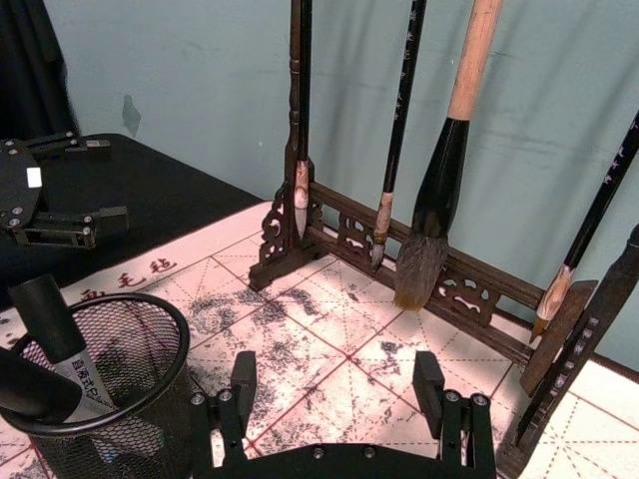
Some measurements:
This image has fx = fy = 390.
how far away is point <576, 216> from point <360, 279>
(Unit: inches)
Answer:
approx 7.7 in
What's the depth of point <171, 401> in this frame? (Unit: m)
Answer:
Approximately 0.200 m.
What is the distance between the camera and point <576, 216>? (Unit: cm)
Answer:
Somewhere near 31.2 cm.
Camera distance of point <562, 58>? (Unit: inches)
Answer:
It's 11.0 in away.
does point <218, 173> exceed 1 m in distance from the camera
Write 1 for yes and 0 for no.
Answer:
0
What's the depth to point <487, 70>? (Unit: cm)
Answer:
31.3 cm or so.
